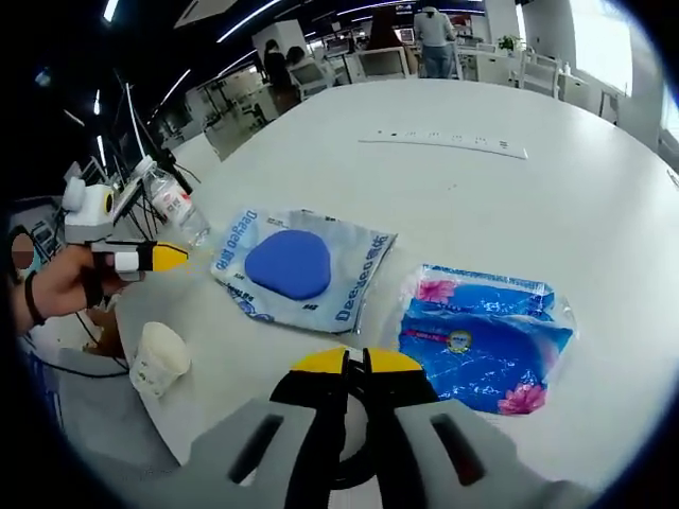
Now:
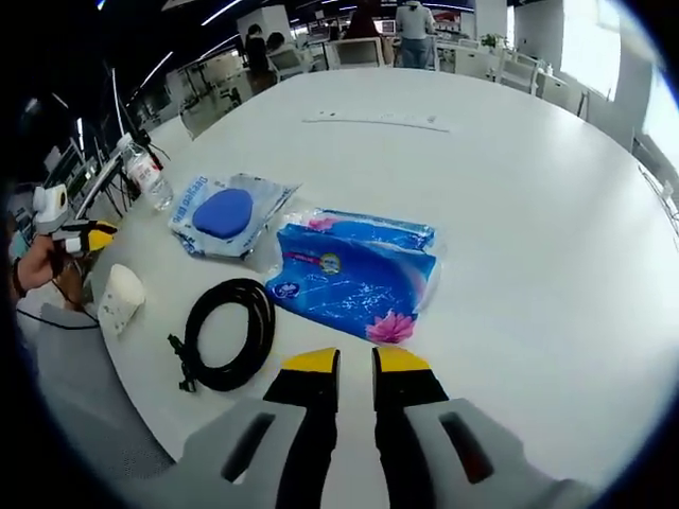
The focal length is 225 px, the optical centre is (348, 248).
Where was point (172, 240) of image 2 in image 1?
[219, 291]
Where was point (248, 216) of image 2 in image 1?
[328, 273]
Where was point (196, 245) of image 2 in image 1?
[257, 305]
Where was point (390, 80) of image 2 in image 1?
[436, 93]
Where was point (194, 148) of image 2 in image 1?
[227, 171]
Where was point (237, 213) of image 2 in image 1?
[311, 268]
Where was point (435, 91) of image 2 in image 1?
[487, 106]
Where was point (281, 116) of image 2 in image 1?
[329, 134]
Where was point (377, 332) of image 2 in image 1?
[508, 405]
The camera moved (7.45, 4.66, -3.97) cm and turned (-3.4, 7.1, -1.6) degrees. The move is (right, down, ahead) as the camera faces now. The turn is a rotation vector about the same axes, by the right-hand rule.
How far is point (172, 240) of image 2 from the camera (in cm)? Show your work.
Match in image 1: (219, 291)
Lens distortion: too large to triangulate
Depth ≈ 26.3 cm
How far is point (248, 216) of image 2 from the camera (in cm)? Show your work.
Match in image 1: (328, 273)
Lens distortion: too large to triangulate
Depth ≈ 24.1 cm
